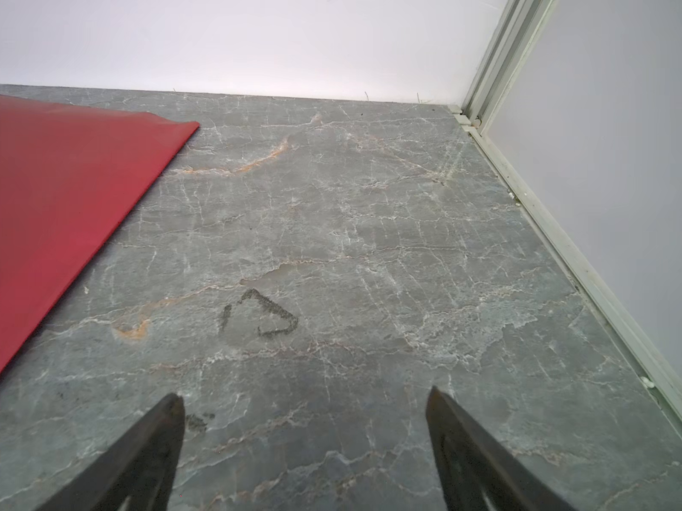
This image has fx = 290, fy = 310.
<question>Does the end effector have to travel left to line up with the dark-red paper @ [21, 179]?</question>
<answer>Yes</answer>
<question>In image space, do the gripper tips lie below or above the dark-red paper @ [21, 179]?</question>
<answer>Below</answer>
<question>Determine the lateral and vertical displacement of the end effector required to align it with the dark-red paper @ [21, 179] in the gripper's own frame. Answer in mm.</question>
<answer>242 mm left / 24 mm up</answer>
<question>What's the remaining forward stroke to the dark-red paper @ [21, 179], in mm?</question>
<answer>Approx. 186 mm</answer>
